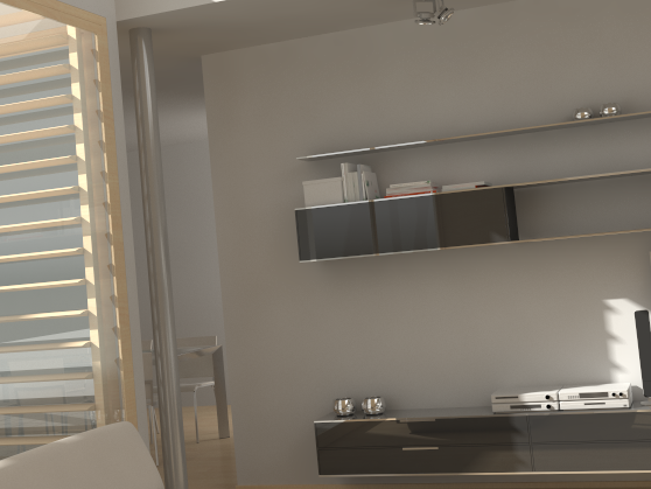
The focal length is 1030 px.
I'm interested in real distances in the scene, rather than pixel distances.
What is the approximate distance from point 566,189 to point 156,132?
2.26 m

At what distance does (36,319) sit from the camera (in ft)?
14.8

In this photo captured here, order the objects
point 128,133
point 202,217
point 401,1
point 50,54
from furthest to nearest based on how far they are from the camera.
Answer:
1. point 202,217
2. point 128,133
3. point 401,1
4. point 50,54

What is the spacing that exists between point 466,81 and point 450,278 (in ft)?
3.69

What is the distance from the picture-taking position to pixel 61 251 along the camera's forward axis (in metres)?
4.73

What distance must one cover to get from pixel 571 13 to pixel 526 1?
0.25 metres

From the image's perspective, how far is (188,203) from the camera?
10.7m

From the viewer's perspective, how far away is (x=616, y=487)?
5621 millimetres

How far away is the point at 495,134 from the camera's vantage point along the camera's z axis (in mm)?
5678

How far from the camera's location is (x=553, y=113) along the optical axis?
5.70m

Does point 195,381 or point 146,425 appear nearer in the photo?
point 146,425

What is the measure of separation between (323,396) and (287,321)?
1.61 ft

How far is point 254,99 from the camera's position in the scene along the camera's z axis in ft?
20.7

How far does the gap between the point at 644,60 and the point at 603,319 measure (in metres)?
1.41

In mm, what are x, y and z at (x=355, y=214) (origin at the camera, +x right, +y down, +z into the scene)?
(165, -170, 5780)

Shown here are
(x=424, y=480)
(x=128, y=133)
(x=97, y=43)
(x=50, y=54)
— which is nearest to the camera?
(x=50, y=54)

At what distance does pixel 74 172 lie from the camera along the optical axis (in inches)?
192

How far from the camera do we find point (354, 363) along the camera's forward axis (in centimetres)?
611

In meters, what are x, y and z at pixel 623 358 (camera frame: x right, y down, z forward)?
(1.59, 0.61, 5.60)

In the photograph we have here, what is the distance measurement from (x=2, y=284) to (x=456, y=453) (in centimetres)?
260

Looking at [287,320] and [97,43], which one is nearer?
[97,43]

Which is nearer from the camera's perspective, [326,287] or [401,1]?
[401,1]

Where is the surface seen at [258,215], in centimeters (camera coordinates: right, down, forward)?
(-41, -18, 630)
